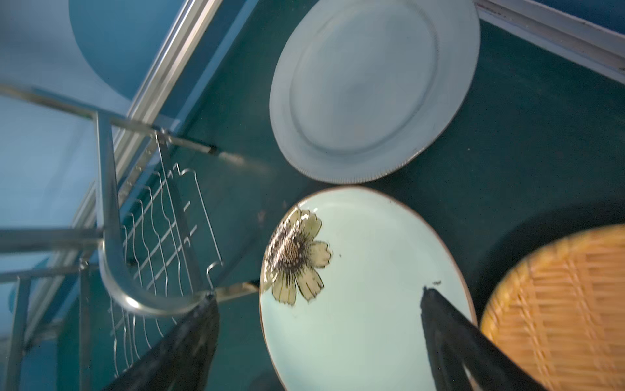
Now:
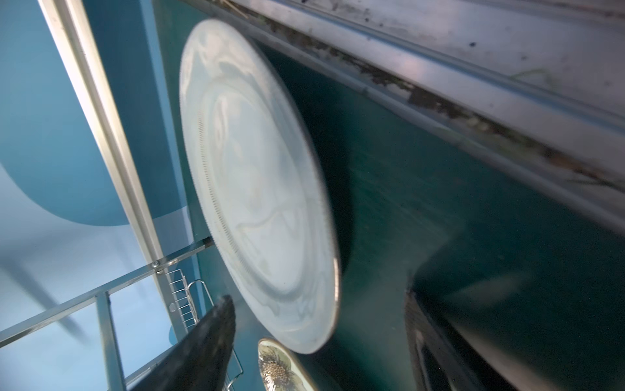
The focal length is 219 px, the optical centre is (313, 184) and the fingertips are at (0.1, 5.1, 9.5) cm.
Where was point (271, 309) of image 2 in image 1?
[324, 159]
